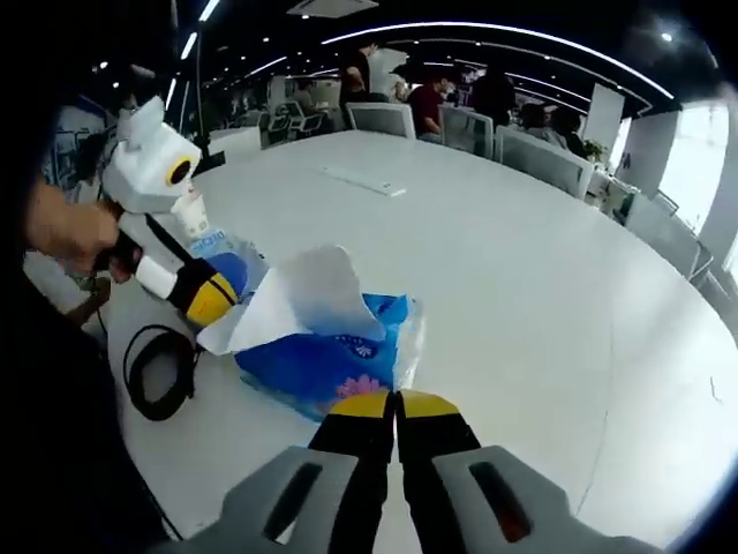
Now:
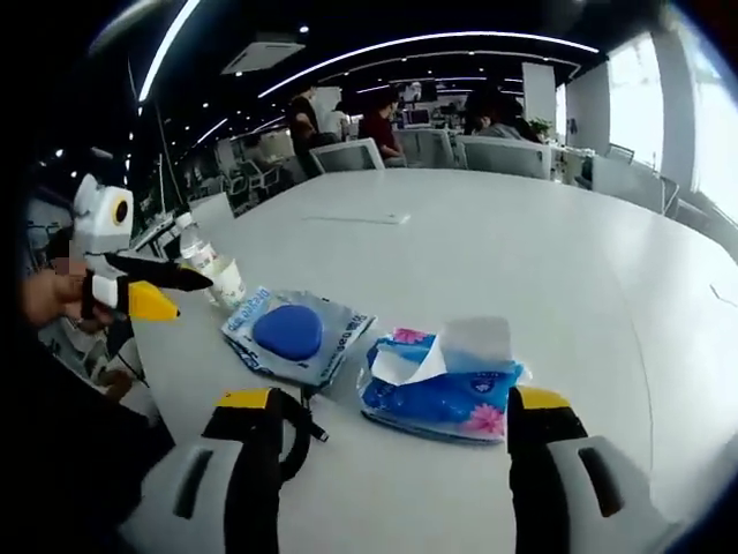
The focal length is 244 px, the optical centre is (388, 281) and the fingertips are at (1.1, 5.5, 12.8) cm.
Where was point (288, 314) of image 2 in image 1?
[226, 261]
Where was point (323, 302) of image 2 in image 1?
[258, 258]
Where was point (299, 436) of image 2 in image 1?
[178, 381]
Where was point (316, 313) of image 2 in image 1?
[247, 267]
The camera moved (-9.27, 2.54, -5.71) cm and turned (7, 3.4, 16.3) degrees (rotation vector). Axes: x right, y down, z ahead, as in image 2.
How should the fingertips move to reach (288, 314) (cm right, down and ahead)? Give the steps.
Match in image 1: (226, 261)
Lens distortion: too large to triangulate
Depth by eye ≈ 32.7 cm
Right of the camera ≈ -14.3 cm
Down from the camera ≈ 4.7 cm
Offset = (right, down, depth) - fingertips = (-14.3, 4.7, 32.7) - (1.1, 5.5, 12.8) = (-15.4, -0.8, 19.9) cm
Between the fingers? no
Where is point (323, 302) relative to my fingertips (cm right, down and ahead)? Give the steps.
Match in image 1: (258, 258)
Lens distortion: too large to triangulate
Depth by eye ≈ 33.7 cm
Right of the camera ≈ -9.3 cm
Down from the camera ≈ 3.1 cm
Offset = (right, down, depth) - fingertips = (-9.3, 3.1, 33.7) - (1.1, 5.5, 12.8) = (-10.4, -2.4, 20.9) cm
Between the fingers? no
